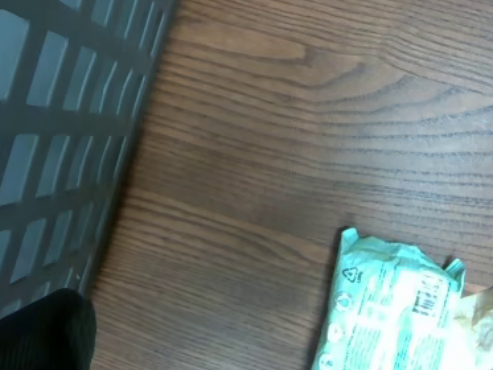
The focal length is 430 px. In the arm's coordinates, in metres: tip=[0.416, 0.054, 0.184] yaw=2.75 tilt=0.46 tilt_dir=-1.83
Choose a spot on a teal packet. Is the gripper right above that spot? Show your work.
Teal packet: at (394, 295)
Where the gripper would land: (309, 215)
Offset right in the image ≈ 0.053 m
Offset up in the image ≈ -0.044 m
Image right, in the arm's axes = (cos(yaw), sin(yaw)) = (cos(2.75), sin(2.75)) = (-0.924, 0.382)
Image up, in the arm's axes = (-sin(yaw), cos(yaw)) = (-0.382, -0.924)
Move = offset right × image right + offset up × image up = 0.053 × (-0.924, 0.382) + (-0.044) × (-0.382, -0.924) = (-0.032, 0.061) m
New position = tip + move = (0.416, 0.054) + (-0.032, 0.061) = (0.384, 0.115) m
Length of the move = √((-0.032)² + 0.061²) = 0.069 m
Lined up (within 0.02 m)? 0.069 ≥ 0.02, so no
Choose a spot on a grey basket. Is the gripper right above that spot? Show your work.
Grey basket: at (21, 11)
Where the gripper would land: (309, 215)
Offset right in the image ≈ -0.084 m
Offset up in the image ≈ 0.080 m
Image right, in the arm's axes = (cos(yaw), sin(yaw)) = (cos(2.75), sin(2.75)) = (-0.924, 0.382)
Image up, in the arm's axes = (-sin(yaw), cos(yaw)) = (-0.382, -0.924)
Move = offset right × image right + offset up × image up = -0.084 × (-0.924, 0.382) + 0.080 × (-0.382, -0.924) = (0.047, -0.106) m
New position = tip + move = (0.416, 0.054) + (0.047, -0.106) = (0.463, -0.052) m
Length of the move = √(0.047² + (-0.106)²) = 0.116 m
Lined up (within 0.02 m)? 0.116 ≥ 0.02, so no
